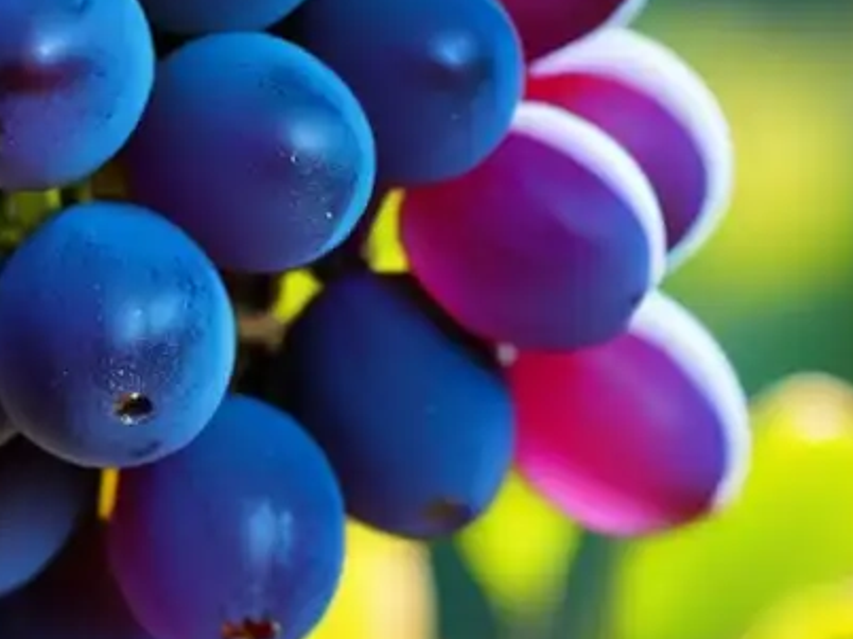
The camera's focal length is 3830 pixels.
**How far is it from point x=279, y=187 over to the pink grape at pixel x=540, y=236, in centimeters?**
2.9 cm

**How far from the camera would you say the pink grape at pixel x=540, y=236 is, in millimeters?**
303 mm

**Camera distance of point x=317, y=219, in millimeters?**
286 mm

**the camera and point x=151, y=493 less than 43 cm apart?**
yep

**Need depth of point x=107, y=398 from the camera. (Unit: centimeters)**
27.8 cm

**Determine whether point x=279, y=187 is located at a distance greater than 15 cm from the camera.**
yep

